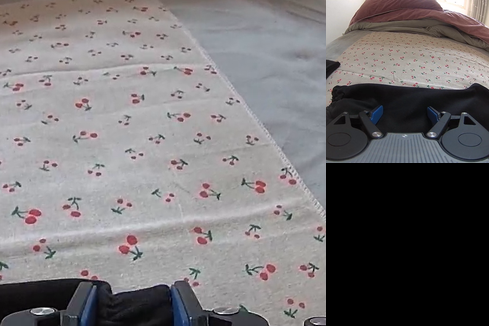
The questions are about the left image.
3D distance between pixel (285, 140) and pixel (281, 215) (centimetres):
8.5
pixel (176, 132) z-depth (centimetres):
32.9
pixel (60, 46) range from camera (centimetres):
41.3
straight-line distance pixel (60, 46) to pixel (204, 275) (centimetres):
27.8
pixel (281, 215) range from camera (centimetres):
27.8
direct distance pixel (45, 36)–pixel (185, 201) (centimetres):
25.2
more remote of pixel (185, 201) and pixel (204, 275):
pixel (185, 201)
